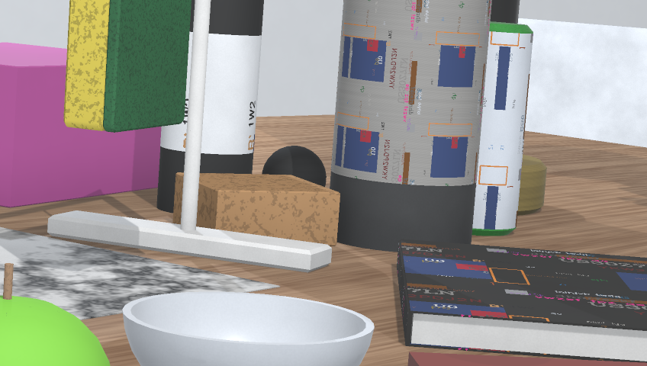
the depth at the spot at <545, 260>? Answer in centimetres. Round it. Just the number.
93
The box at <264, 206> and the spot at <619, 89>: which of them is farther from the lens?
spot at <619, 89>
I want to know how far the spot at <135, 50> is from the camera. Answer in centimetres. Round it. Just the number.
83
